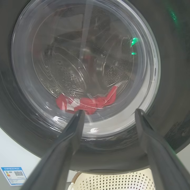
How far into the scene is the surface at [83, 181], counting from the camera? [m] Roughly is fine.

0.42 m

Is the surface at [78, 29] more remote from the camera than the surface at [118, 180]?

no

Is the distance from the camera to the surface at [136, 60] smaller than the distance from the camera to the surface at [6, 155]?

yes

Distance of the surface at [109, 182] relative to the surface at [118, 180]? [m] Roughly is fine.

0.03 m

Ranking the surface at [69, 22] and the surface at [109, 182] by distance from the camera, which comes out farther?

the surface at [109, 182]

Judging from the image, how far is the surface at [136, 60] from the surface at [83, 181]? [m] Roughly is fine.

0.40 m

